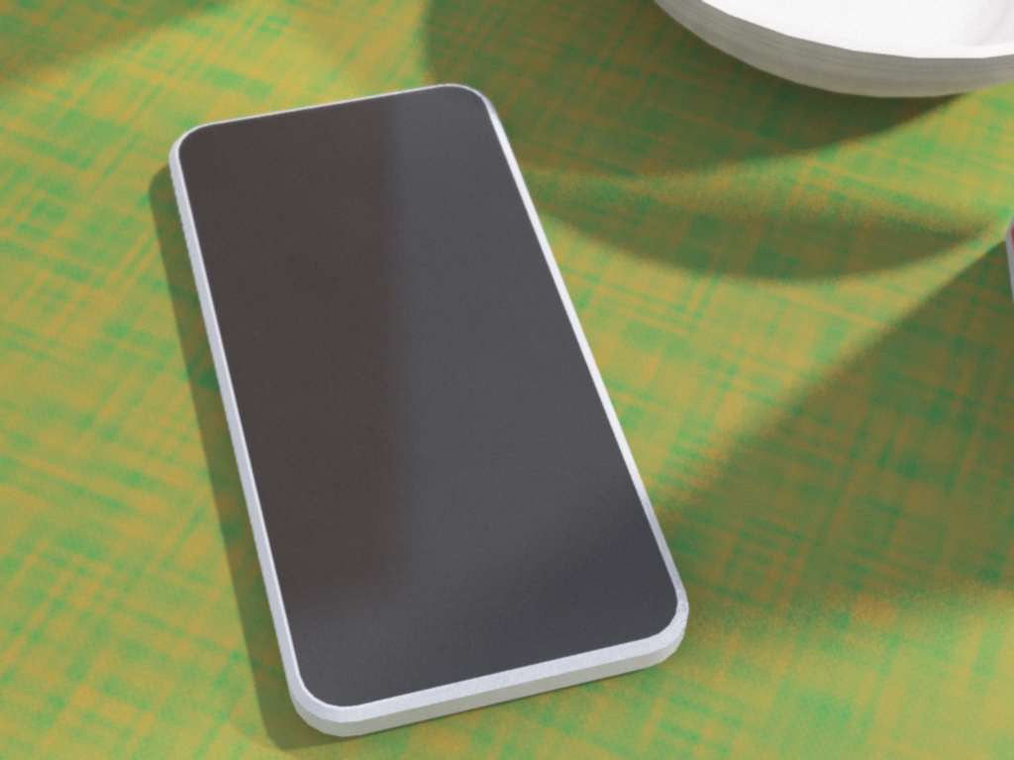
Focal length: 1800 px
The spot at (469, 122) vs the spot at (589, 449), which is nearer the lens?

the spot at (589, 449)

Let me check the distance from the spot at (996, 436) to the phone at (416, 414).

approx. 4.4 inches

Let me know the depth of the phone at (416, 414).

approx. 13.1 inches

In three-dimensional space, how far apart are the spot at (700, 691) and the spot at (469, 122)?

approx. 5.4 inches

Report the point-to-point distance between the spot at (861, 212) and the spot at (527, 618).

approx. 5.0 inches

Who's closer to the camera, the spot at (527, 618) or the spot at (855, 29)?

the spot at (527, 618)

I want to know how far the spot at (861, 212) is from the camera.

approx. 15.0 inches

